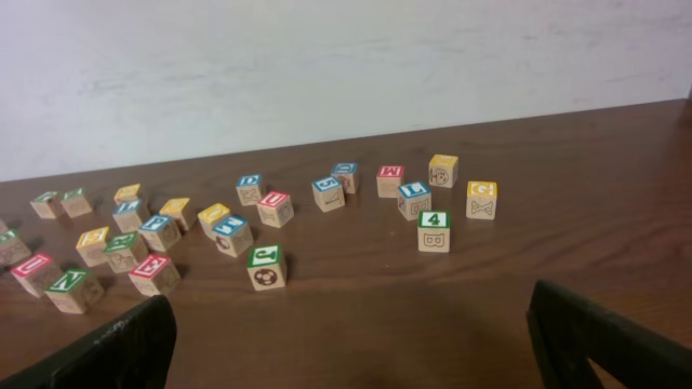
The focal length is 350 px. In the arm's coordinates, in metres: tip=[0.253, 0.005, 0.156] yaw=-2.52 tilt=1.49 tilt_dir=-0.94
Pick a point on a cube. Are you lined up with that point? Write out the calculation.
Cube: pixel (37, 273)
Spot straight below the gripper: below the image
Error right in the image ≈ -0.339 m
Error up in the image ≈ 0.205 m
Image right, in the arm's axes = (cos(yaw), sin(yaw)) = (cos(-2.52), sin(-2.52)) = (-0.813, -0.582)
Image up, in the arm's axes = (-sin(yaw), cos(yaw)) = (0.582, -0.813)
Move = error right × image right + error up × image up = -0.339 × (-0.813, -0.582) + 0.205 × (0.582, -0.813) = (0.395, 0.031) m
Target = tip + move = (0.253, 0.005) + (0.395, 0.031) = (0.648, 0.036) m
Distance to move = √(0.395² + 0.031²) = 0.396 m
Lined up (within 0.02 m)? 0.396 ≥ 0.02, so no
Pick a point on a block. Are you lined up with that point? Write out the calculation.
Block: pixel (267, 271)
Spot straight below the gripper: below the image
Error right in the image ≈ -0.090 m
Error up in the image ≈ 0.182 m
Image right, in the arm's axes = (cos(yaw), sin(yaw)) = (cos(-2.52), sin(-2.52)) = (-0.813, -0.582)
Image up, in the arm's axes = (-sin(yaw), cos(yaw)) = (0.582, -0.813)
Move = error right × image right + error up × image up = -0.090 × (-0.813, -0.582) + 0.182 × (0.582, -0.813) = (0.179, -0.096) m
Target = tip + move = (0.253, 0.005) + (0.179, -0.096) = (0.432, -0.091) m
Distance to move = √(0.179² + (-0.096)²) = 0.203 m
Lined up (within 0.02 m)? 0.203 ≥ 0.02, so no
